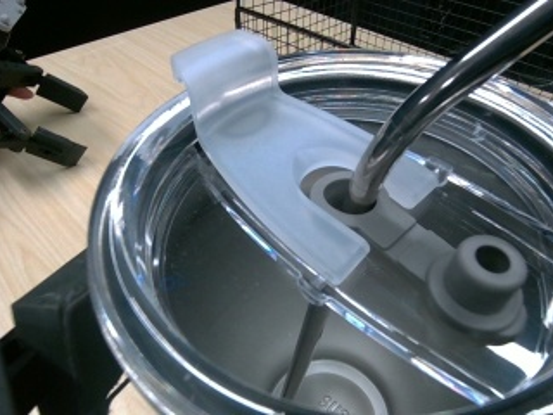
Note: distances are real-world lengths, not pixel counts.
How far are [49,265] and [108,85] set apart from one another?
0.257 m

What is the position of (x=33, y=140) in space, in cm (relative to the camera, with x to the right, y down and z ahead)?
(-19.7, -5.4, 32.1)

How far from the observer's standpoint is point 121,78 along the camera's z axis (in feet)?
1.536

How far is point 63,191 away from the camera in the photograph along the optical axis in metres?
0.332

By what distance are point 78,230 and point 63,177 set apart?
0.071 metres

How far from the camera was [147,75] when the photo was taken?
0.472 meters

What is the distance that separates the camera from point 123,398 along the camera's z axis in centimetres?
21.2

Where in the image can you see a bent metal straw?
[450,78]

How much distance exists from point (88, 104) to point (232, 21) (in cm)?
27.5

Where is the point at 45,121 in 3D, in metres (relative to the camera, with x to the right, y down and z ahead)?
(-0.237, -0.088, 0.406)

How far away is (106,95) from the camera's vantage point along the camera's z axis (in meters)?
0.439

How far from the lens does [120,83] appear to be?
460mm

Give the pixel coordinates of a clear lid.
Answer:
(227,215)

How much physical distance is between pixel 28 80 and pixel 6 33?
0.090 metres

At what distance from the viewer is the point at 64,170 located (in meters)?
0.352

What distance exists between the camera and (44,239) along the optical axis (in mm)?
296
